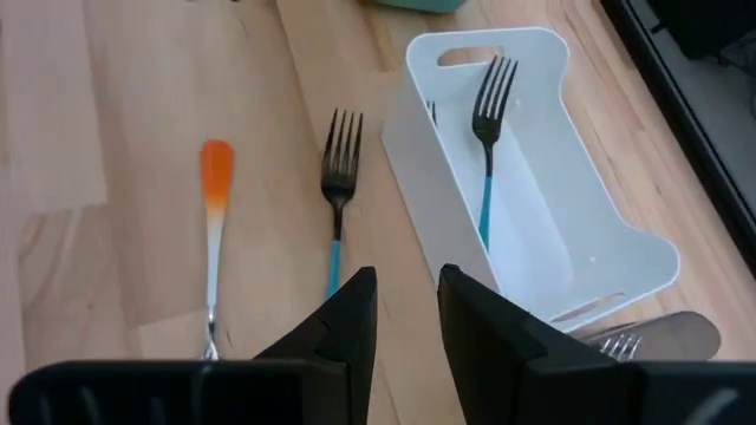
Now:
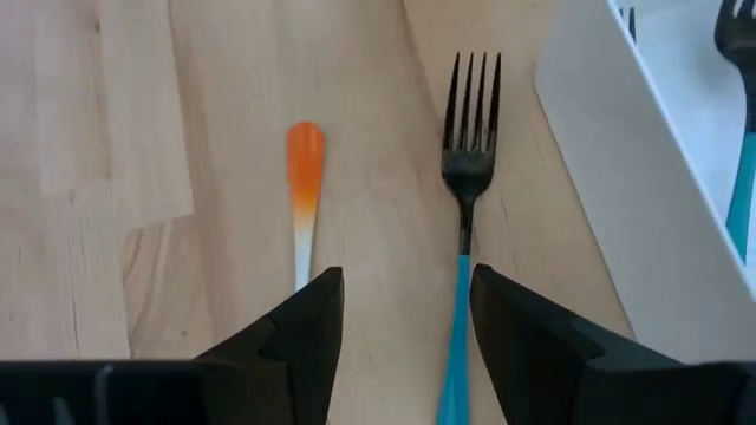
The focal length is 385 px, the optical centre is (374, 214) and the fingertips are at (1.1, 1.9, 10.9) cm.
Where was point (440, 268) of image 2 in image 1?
[320, 251]
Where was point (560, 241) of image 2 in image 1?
[396, 235]
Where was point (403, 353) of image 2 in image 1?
[292, 312]
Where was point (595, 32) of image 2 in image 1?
[415, 114]
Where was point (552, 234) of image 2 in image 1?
[391, 230]
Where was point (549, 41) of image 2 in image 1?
[392, 111]
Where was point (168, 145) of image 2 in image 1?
[80, 143]
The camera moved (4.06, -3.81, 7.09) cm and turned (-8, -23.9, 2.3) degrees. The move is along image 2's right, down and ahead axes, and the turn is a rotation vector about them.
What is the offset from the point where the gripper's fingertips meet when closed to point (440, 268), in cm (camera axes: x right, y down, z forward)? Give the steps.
Match in image 1: (320, 251)
Lens distortion: small
With the camera's turn undone = (320, 251) rotated by (8, 23.9, -2.3) degrees = (484, 195)
Disparity in y = 195 − 268 = -73 px
Pixels from centre = 195 − 214 = -19 px
Depth = (focal length × move down − pixels from centre × move ahead) / disparity = (385 × (-3.81) − (-19) × 7.09) / (-73) = (-1466.85 − (-134.71)) / (-73) = -1332.14 / (-73) = 18.2 cm
Right of the camera = (x − centre x) × depth / focal length = (440 − 374) × 18.2 / 385 = 3.1 cm
Down from the camera = (y − centre y) × depth / focal length = (268 − 214) × 18.2 / 385 = 2.6 cm
From the fingertips = (right, down, depth) − fingertips = (3.1, 2.6, 18.2) − (1.1, 1.9, 10.9) = (2.0, 0.7, 7.3) cm
If I closed now, would that point be between the fingertips? no
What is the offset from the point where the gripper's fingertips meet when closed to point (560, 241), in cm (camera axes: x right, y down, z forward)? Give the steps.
Match in image 1: (396, 235)
Lens distortion: small
With the camera's turn undone = (396, 235) rotated by (8, 23.9, -2.3) degrees = (572, 175)
Disparity in y = 175 − 241 = -66 px
Pixels from centre = 175 − 214 = -39 px
Depth = (focal length × move down − pixels from centre × move ahead) / disparity = (385 × (-3.81) − (-39) × 7.09) / (-66) = (-1466.85 − (-276.51)) / (-66) = -1190.34 / (-66) = 18.0 cm
Right of the camera = (x − centre x) × depth / focal length = (560 − 374) × 18.0 / 385 = 8.7 cm
Down from the camera = (y − centre y) × depth / focal length = (241 − 214) × 18.0 / 385 = 1.3 cm
From the fingertips = (right, down, depth) − fingertips = (8.7, 1.3, 18.0) − (1.1, 1.9, 10.9) = (7.6, -0.6, 7.1) cm
If I closed now, would that point be between the fingertips? no
